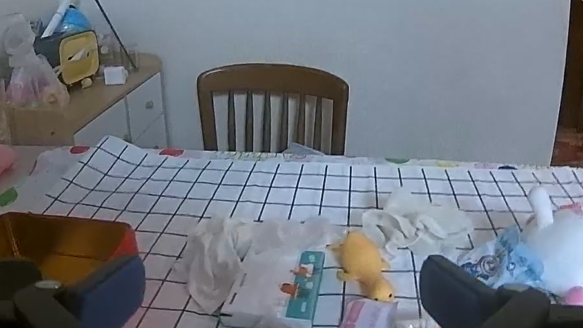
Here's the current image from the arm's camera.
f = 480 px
Q: Camera distance of the white plush toy, in centimeters? Leave out the unit.
A: 41
Q: Estimate the distance between the camera and the tissue pack. Measure in centimeters. Leave out the unit.
A: 45
Q: What width must the gripper clear to close on the yellow plush duck, in centimeters? Leave out the unit.
A: 5
Q: How far does the open red tin lie from the point of view of this shot, in centimeters? Leave out the unit.
A: 46
Q: Tell me the distance from the camera to the crumpled white cloth. Measure in centimeters. Leave out the unit.
A: 50
Q: How far is the yellow plush duck from me, looking through this camera, in centimeters? Leave out the unit.
A: 49
